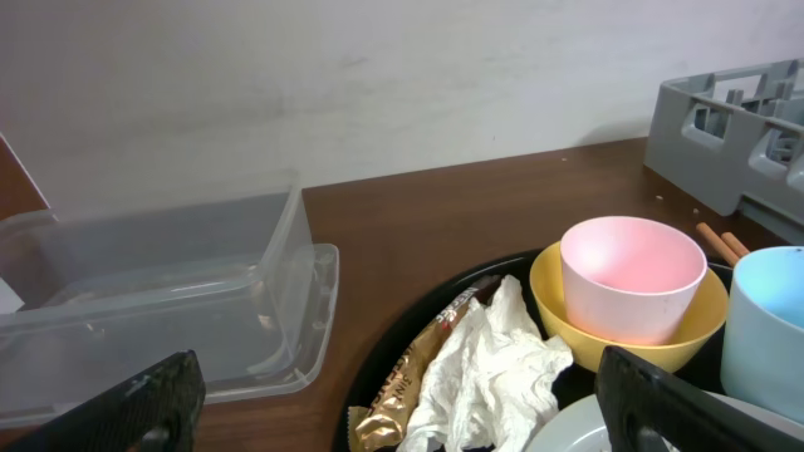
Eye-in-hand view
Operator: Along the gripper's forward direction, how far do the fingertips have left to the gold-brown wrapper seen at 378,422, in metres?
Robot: About 0.091 m along the axis.
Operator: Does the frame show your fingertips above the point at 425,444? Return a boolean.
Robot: True.
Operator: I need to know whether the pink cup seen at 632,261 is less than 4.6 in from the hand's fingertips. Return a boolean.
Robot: False
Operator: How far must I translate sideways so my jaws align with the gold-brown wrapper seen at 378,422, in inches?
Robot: From here, 0.6 in left.
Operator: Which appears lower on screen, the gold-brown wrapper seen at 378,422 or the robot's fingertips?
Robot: In the image, the gold-brown wrapper seen at 378,422 appears lower than the robot's fingertips.
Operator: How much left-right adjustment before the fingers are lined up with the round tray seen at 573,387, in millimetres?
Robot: 113 mm right.
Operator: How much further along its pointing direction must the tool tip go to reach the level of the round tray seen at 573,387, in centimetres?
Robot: Close to 12.5 cm.
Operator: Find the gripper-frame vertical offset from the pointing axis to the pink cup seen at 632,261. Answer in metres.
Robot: The gripper should go 0.065 m down.
